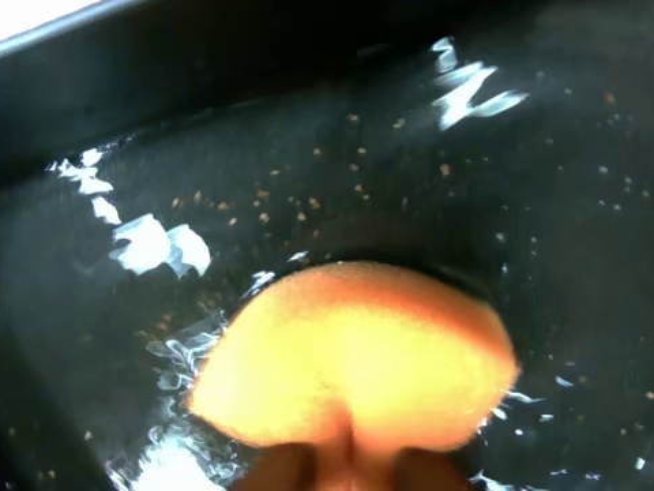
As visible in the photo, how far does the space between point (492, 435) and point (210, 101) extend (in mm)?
93

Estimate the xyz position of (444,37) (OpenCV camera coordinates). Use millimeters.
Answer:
(21, -37, 77)

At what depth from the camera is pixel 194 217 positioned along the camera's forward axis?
9.2 centimetres

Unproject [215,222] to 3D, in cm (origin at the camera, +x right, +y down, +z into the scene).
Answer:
(-2.2, -0.5, 9.2)

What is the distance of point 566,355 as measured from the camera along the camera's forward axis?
92 mm

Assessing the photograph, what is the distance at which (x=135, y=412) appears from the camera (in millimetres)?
107

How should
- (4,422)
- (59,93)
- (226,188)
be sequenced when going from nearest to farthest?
(59,93), (226,188), (4,422)

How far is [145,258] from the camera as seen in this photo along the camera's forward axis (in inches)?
3.76

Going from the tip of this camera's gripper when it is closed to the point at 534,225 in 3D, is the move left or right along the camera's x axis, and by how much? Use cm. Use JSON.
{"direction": "right", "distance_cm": 3.5}

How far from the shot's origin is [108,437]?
0.362 ft

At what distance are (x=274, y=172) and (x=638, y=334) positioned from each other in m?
0.084

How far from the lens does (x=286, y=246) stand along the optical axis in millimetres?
91

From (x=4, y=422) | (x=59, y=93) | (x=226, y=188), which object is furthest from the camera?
(x=4, y=422)

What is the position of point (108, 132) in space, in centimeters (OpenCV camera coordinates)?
(-4.0, -2.1, 8.4)

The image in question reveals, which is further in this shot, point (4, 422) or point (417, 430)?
point (4, 422)

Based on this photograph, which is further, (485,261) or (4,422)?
(4,422)

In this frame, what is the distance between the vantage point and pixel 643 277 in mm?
86

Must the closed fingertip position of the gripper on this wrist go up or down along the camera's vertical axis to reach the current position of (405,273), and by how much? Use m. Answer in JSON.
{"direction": "up", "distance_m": 0.029}

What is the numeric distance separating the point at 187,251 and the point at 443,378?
57 millimetres

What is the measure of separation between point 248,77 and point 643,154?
0.075 metres

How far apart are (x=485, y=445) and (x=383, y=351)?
44 mm

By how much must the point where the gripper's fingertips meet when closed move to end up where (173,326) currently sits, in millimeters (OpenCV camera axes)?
(-39, -16, 4)

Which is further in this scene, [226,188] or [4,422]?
[4,422]

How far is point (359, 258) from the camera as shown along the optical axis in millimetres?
90

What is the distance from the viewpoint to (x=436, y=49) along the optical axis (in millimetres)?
78

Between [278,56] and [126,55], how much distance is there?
0.077 ft

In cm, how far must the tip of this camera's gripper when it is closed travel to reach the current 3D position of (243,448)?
3.1
